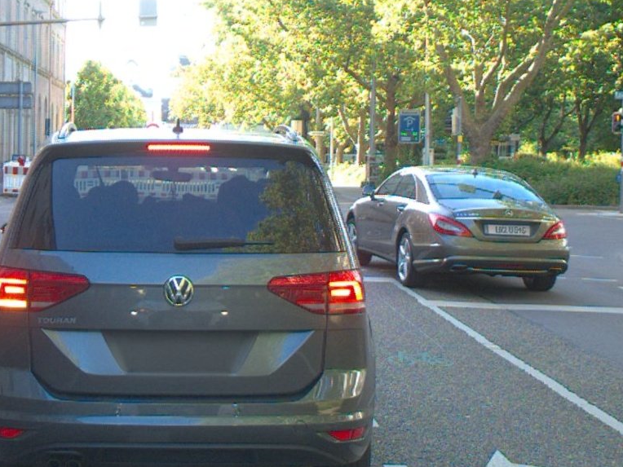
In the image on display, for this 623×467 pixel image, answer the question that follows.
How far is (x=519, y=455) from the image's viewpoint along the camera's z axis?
6.94 metres

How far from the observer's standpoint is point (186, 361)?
5.34 meters

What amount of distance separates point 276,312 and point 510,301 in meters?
9.90

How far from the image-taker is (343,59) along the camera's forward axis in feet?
218

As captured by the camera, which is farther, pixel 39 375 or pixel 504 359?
pixel 504 359

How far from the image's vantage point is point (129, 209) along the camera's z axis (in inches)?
217

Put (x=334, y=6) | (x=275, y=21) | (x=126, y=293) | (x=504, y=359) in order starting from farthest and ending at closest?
(x=275, y=21) > (x=334, y=6) > (x=504, y=359) > (x=126, y=293)

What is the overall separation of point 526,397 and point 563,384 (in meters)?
0.74

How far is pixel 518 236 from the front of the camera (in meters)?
15.2

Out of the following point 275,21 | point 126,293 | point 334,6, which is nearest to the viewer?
point 126,293

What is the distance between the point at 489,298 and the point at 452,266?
0.54 meters

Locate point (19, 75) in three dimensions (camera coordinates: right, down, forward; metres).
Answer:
(-14.40, -7.42, 63.92)

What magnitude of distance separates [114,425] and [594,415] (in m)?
4.02

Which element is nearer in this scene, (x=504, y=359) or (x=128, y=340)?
(x=128, y=340)

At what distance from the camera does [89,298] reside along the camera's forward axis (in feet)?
17.2

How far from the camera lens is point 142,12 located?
134ft

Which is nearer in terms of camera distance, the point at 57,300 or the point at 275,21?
the point at 57,300

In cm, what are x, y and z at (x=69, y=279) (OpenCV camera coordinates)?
(-98, 18, 529)

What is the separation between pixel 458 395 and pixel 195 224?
12.4 ft

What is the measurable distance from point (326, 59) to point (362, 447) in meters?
57.2

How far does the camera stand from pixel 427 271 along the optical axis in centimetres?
1587

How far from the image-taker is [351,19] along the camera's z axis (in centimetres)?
6128

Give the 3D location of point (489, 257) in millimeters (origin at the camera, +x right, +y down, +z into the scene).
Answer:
(1987, 249, 15071)
